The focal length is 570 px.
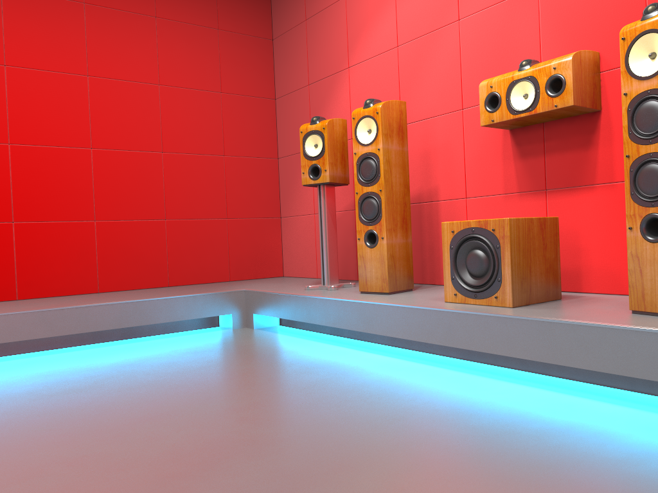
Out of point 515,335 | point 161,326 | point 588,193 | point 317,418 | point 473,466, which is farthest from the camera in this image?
point 161,326

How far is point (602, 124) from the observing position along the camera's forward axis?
2.56 m

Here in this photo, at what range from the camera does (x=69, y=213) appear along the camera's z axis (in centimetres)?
384

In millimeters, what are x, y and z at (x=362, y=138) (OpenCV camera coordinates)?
(181, -579, 3066)

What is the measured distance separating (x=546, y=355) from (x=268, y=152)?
129 inches

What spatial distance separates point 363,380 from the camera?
2.22 meters

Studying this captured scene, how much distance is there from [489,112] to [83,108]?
2.73m

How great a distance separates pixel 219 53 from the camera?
4.51m

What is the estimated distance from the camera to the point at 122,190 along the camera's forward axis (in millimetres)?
4048

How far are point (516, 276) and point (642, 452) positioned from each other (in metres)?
0.97

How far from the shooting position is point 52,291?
3.77m

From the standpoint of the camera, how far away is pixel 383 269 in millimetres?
2992

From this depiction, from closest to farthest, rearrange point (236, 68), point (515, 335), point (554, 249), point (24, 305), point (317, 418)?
point (317, 418) < point (515, 335) < point (554, 249) < point (24, 305) < point (236, 68)

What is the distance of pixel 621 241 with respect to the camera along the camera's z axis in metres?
2.52

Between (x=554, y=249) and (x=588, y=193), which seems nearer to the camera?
(x=554, y=249)

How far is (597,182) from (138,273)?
3.05 meters

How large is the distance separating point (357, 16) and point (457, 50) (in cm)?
98

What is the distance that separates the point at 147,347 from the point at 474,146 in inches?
83.5

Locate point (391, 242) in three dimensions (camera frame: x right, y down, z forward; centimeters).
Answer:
(33, -2, 300)

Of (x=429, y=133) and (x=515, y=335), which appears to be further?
(x=429, y=133)

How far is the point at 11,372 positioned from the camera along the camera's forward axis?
2653 mm

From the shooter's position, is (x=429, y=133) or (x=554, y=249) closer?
(x=554, y=249)

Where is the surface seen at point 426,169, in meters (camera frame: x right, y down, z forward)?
(0.59, -0.46, 3.44)
